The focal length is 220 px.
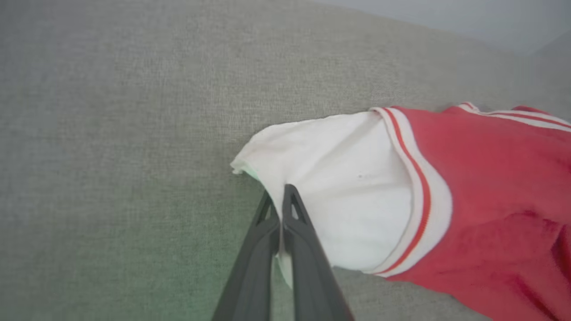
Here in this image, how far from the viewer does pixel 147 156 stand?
14.6 centimetres

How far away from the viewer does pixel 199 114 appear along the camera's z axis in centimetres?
16.4

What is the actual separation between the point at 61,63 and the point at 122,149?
0.097m

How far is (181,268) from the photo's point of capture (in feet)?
0.423

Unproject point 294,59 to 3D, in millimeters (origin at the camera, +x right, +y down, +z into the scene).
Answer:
(8, -106, 208)

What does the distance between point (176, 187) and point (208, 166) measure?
0.025m

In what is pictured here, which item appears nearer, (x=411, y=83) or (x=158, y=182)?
(x=158, y=182)

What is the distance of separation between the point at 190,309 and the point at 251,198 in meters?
0.074

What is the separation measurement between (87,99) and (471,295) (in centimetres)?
32.0

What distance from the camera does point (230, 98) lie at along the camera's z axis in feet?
0.571

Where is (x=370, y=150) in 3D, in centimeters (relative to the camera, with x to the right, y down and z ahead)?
(5.7, -1.4, 14.8)

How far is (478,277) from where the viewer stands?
160 mm

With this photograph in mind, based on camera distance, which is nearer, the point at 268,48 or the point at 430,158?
the point at 430,158

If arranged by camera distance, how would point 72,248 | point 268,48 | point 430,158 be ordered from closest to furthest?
1. point 72,248
2. point 430,158
3. point 268,48

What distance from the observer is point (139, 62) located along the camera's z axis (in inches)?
6.76

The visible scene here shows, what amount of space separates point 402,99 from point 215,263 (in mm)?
222

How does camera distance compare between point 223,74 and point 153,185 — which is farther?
point 223,74

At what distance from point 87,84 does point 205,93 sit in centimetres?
8.7

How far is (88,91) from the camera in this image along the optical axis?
0.155 m

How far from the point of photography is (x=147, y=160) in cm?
14.5

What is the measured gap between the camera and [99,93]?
0.155 metres

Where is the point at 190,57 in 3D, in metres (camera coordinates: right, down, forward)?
(-0.082, -0.096, 0.183)

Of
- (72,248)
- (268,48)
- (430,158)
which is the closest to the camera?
(72,248)
